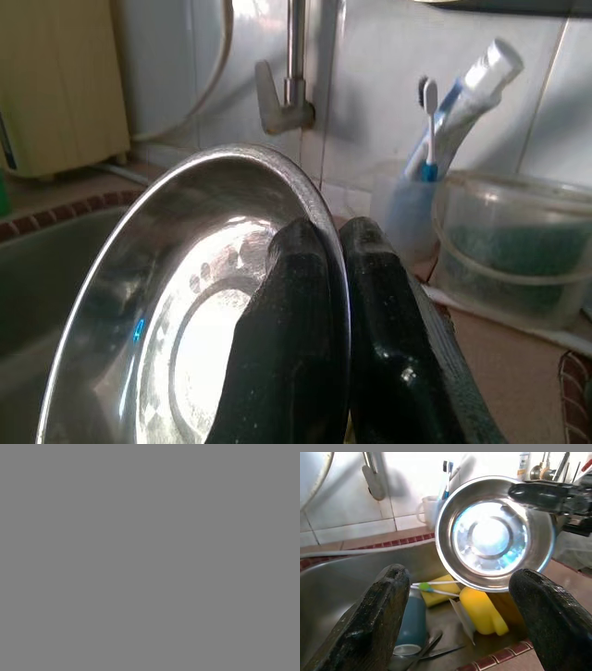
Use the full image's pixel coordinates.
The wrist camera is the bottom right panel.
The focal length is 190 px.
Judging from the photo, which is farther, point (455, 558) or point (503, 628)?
point (503, 628)

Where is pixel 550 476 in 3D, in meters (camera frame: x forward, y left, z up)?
(0.522, -0.294, 0.237)

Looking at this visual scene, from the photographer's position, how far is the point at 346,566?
40.8cm

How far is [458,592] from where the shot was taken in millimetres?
470

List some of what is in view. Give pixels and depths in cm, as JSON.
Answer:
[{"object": "yellow cup", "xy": [482, 612], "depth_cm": 32.9}, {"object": "sponge", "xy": [432, 599], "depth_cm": 45.2}]

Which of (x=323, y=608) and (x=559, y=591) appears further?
(x=323, y=608)

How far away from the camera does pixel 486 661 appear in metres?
0.175

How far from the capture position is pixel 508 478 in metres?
0.229

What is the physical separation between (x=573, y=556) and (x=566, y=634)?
0.550 metres

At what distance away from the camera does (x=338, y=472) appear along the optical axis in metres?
0.398

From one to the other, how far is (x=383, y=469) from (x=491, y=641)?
44.5 centimetres

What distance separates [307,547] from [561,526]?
1.697ft

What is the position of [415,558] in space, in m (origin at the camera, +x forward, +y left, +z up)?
(0.457, 0.080, 0.004)

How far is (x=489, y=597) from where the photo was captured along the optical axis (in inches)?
13.51

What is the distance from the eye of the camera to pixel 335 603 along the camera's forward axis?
0.417m

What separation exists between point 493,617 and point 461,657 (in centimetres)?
10.4

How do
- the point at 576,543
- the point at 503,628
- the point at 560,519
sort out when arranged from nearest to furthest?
1. the point at 560,519
2. the point at 503,628
3. the point at 576,543

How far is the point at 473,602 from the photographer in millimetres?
339
